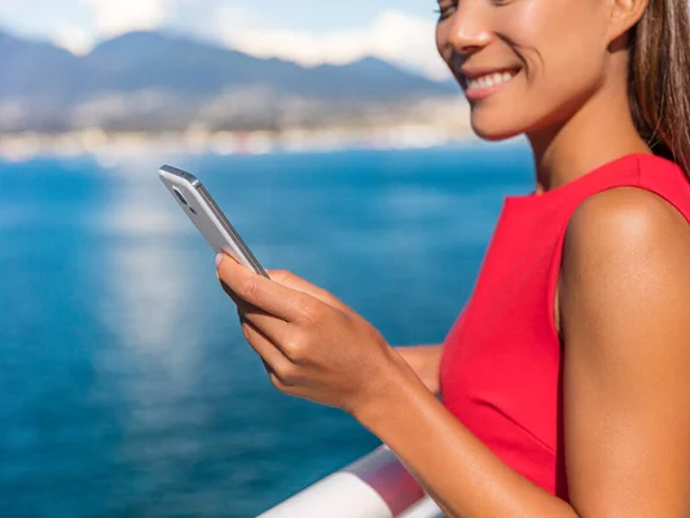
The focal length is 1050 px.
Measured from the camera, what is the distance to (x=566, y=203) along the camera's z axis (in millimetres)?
959

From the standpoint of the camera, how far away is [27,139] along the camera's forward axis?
2717 inches

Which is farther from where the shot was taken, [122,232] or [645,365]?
[122,232]

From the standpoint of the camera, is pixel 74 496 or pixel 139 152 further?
pixel 139 152

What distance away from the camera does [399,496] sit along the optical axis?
1.01 meters

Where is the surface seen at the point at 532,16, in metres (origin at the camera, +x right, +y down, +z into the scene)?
(0.17, -0.22, 0.94)

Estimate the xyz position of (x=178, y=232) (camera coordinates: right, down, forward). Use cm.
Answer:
(-415, -66, 2608)

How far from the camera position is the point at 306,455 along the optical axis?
882 cm

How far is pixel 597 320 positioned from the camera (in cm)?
80

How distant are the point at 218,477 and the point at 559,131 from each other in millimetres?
7836

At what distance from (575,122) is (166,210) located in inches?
1269

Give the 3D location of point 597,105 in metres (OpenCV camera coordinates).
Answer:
(0.24, -0.15, 0.99)

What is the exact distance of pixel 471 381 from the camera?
99 cm

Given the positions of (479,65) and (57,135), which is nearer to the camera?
(479,65)

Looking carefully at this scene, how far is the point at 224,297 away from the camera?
52.0ft

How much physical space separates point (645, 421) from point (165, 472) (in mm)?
8126

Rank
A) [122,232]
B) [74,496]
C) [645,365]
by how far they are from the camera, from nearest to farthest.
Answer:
[645,365] → [74,496] → [122,232]

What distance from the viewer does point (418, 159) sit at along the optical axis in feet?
216

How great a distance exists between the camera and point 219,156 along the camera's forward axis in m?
72.6

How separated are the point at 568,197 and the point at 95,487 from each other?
8511 millimetres

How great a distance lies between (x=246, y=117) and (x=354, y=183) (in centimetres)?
3362

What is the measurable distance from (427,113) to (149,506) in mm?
67703

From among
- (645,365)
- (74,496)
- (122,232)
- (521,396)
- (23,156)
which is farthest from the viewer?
(23,156)
